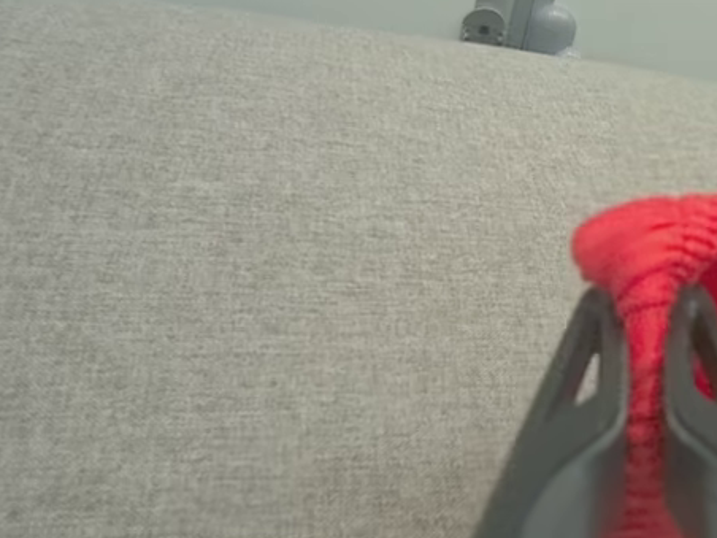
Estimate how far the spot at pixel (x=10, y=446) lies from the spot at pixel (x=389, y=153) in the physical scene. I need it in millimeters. roughly 133 millimeters
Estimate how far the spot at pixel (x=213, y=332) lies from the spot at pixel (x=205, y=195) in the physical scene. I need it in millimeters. roughly 50 millimeters
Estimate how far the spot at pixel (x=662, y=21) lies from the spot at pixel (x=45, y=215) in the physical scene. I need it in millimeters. roughly 585 millimeters
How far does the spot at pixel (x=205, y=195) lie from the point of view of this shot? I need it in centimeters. roughly 24 centimeters
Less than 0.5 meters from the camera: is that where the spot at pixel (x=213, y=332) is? yes
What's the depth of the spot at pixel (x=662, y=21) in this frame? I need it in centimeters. roughly 65 centimeters
